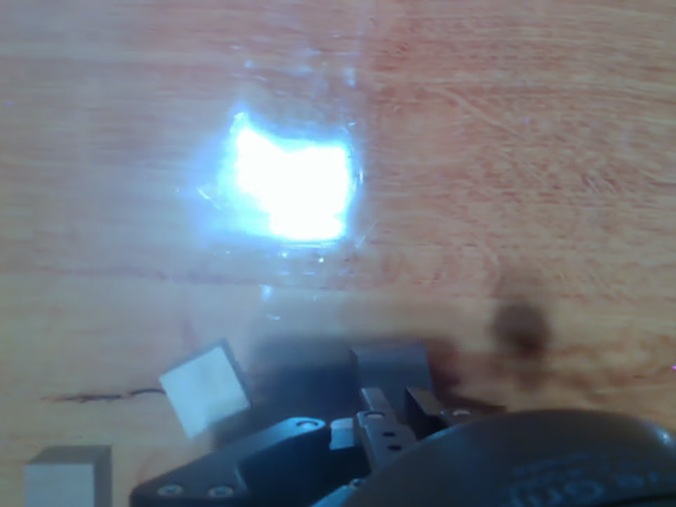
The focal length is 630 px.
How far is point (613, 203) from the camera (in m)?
0.31
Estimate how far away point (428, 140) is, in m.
0.31
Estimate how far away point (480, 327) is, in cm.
30.7
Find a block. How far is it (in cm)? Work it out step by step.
Position in the image: (69, 471)
Opposite edges: (24, 476), (110, 476)
Apparent size = 110 − 24 = 86 px
Actual size ≈ 3.7 cm
Distance from the camera = focal length × actual size ÷ apparent size = 630 × 3.7 ÷ 86 = 27.1 cm
